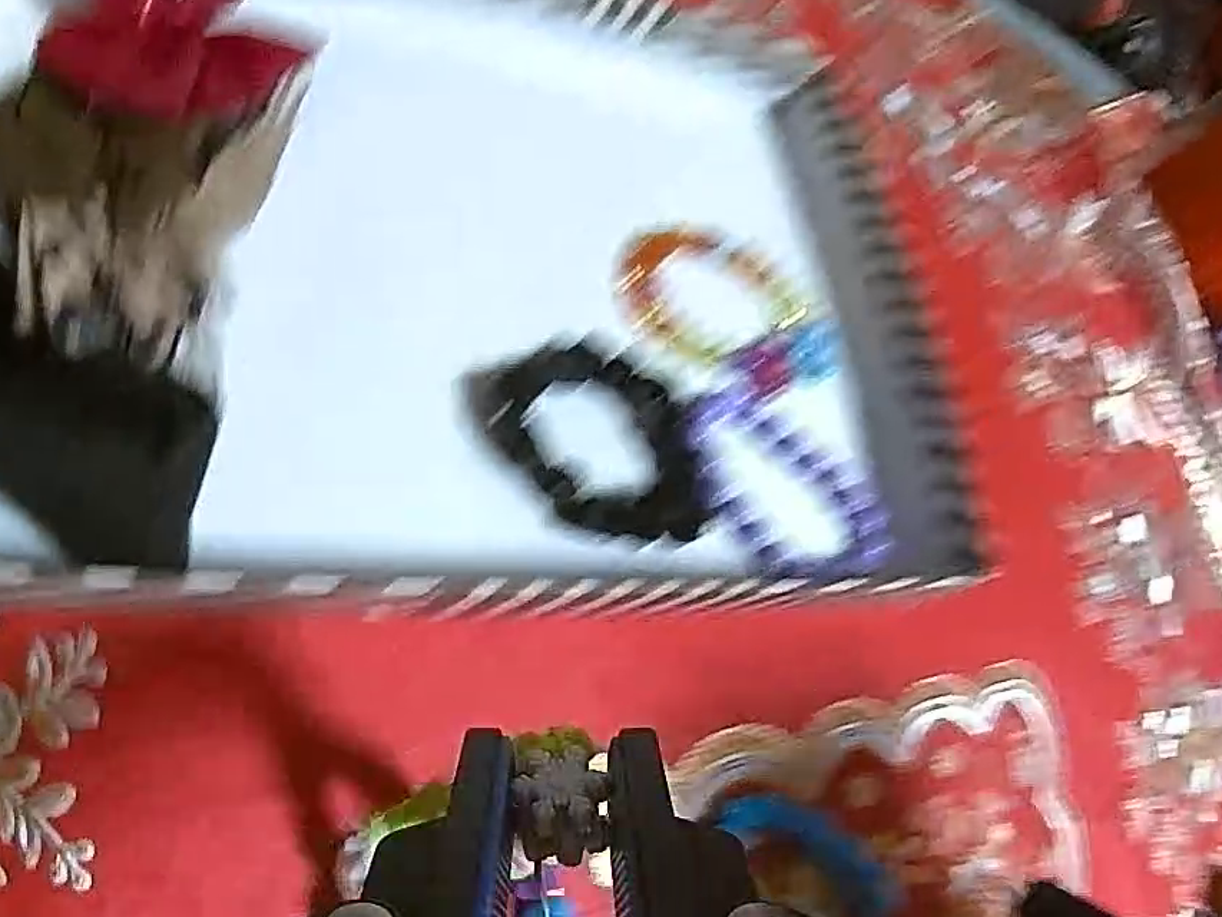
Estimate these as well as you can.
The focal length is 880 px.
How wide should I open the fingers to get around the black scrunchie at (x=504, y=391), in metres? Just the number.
0.069

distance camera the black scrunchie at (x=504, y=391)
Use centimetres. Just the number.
23.4

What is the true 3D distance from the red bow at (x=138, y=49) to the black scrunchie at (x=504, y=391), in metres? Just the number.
0.136

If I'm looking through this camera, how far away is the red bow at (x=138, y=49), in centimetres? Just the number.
17.9

